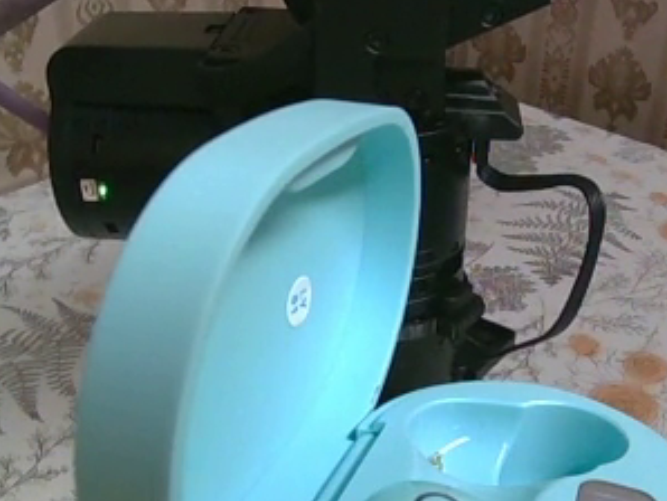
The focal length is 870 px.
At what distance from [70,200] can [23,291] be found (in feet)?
0.965

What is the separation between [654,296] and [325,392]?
0.490 meters

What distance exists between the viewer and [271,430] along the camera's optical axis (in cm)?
9.2

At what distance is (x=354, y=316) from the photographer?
0.109 m

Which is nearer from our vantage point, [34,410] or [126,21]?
[126,21]

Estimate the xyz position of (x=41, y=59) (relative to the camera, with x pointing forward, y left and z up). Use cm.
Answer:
(69.4, 21.1, 13.9)

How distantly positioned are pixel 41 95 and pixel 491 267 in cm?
36.7

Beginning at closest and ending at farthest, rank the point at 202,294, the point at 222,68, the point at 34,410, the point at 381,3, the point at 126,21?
the point at 202,294, the point at 381,3, the point at 222,68, the point at 126,21, the point at 34,410

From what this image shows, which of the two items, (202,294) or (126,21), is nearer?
(202,294)

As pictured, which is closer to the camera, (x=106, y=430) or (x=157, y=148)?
(x=106, y=430)

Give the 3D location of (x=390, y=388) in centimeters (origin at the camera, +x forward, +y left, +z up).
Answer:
(30.1, -2.0, -4.8)

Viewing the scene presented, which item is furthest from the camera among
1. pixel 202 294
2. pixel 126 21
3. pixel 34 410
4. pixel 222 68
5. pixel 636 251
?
pixel 636 251

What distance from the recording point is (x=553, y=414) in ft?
0.345

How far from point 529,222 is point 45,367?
0.339 metres

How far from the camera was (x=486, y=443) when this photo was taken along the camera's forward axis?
106 mm

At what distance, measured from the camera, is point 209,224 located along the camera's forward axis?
64 mm

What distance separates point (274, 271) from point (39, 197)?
1.974 feet

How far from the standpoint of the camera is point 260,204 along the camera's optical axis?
0.217ft

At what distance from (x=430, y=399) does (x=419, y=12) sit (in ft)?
0.465

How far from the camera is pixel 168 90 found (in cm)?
26.9

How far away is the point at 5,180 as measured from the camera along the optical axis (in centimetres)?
70.3

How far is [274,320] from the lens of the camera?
8.9 centimetres

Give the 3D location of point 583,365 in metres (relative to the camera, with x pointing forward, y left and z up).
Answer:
(0.485, -0.144, -0.066)
